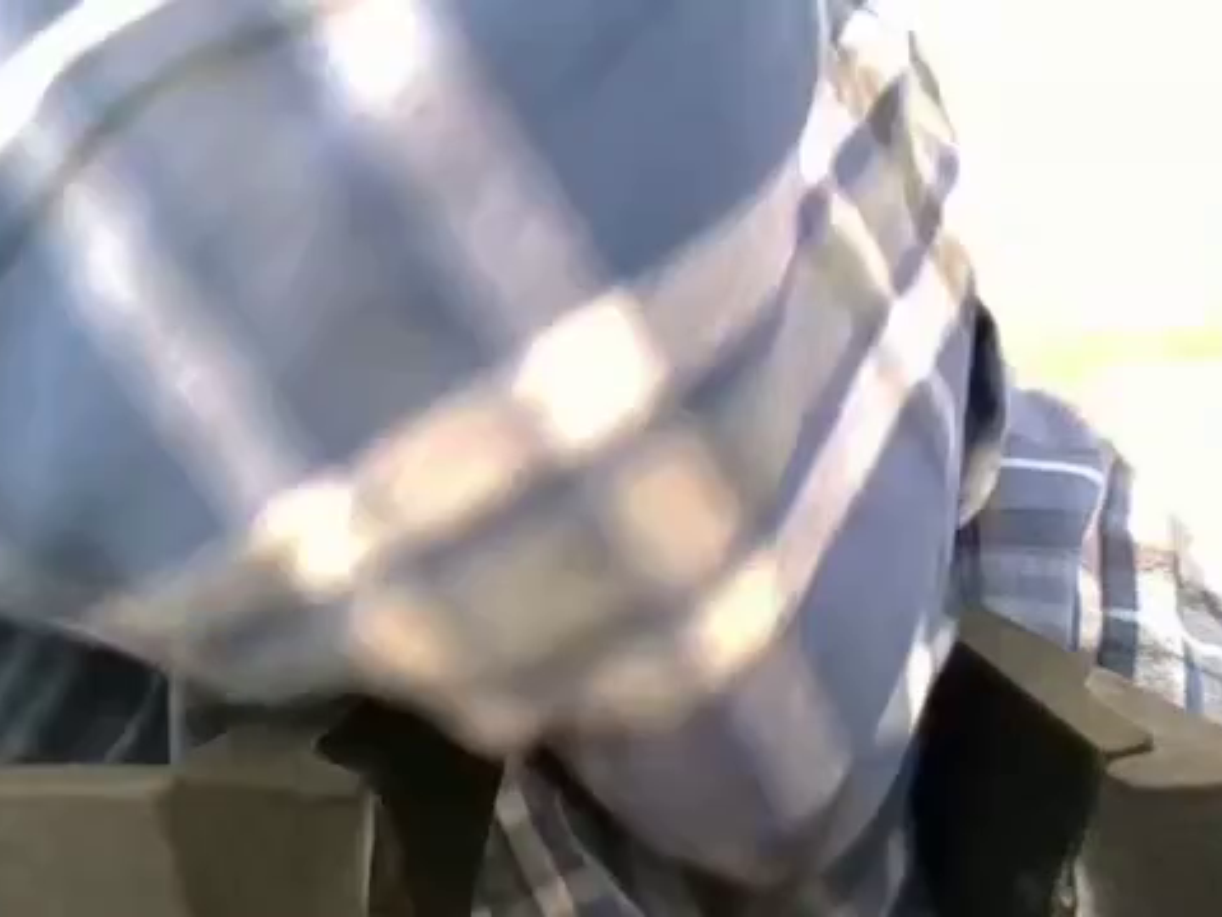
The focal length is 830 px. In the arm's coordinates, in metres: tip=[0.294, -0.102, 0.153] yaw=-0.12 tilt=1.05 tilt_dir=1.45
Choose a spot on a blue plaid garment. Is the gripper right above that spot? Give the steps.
Blue plaid garment: pixel (385, 342)
Where the gripper would land: (683, 603)
Offset right in the picture ~ -0.025 m
Offset up in the picture ~ -0.014 m (as if seen from straight overhead; perspective puts the point's pixel above the landing spot)
Picture right, in the arm's axes = (cos(yaw), sin(yaw)) = (cos(-0.12), sin(-0.12)) = (0.993, -0.120)
Picture up, in the arm's axes = (-sin(yaw), cos(yaw)) = (0.120, 0.993)
Move = offset right * picture right + offset up * picture up = -0.025 * (0.993, -0.120) + (-0.014) * (0.120, 0.993) = (-0.027, -0.011) m
New position = tip + move = (0.294, -0.102) + (-0.027, -0.011) = (0.267, -0.113) m
Length of the move = sqrt((-0.027)**2 + (-0.011)**2) = 0.029 m
Lined up (within 0.02 m)? 0.029 >= 0.02, so no
